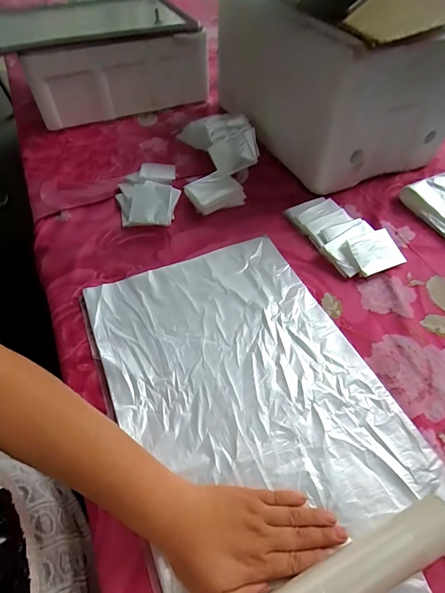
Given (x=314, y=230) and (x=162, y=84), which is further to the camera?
(x=162, y=84)

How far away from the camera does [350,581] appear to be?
271 millimetres

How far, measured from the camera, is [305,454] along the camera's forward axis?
14.09 inches

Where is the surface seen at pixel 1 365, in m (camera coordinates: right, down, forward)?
(-0.177, 0.056, 0.275)

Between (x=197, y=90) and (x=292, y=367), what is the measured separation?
67.2 cm

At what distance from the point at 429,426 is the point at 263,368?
0.191m

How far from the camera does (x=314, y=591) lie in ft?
0.885

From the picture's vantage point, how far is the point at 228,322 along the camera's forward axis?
18.07 inches

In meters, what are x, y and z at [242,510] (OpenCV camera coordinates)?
(0.018, 0.191, 0.306)

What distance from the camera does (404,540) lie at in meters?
0.289

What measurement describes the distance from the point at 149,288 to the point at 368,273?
1.041ft

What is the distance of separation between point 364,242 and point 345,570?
400 millimetres

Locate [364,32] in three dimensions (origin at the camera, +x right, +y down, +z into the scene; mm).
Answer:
(174, -324, 420)

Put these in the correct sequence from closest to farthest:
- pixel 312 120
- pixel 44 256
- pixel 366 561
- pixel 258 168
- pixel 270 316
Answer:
pixel 366 561 → pixel 270 316 → pixel 44 256 → pixel 312 120 → pixel 258 168

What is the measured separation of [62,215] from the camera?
0.580 metres

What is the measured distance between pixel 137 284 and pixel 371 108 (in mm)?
424

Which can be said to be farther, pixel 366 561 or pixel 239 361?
pixel 239 361

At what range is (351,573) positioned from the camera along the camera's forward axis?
0.903 ft

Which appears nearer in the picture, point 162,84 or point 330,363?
point 330,363

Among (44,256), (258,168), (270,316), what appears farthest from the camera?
(258,168)

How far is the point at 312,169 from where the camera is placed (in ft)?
1.932

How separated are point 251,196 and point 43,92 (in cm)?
44.8

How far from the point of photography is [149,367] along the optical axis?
1.371 ft
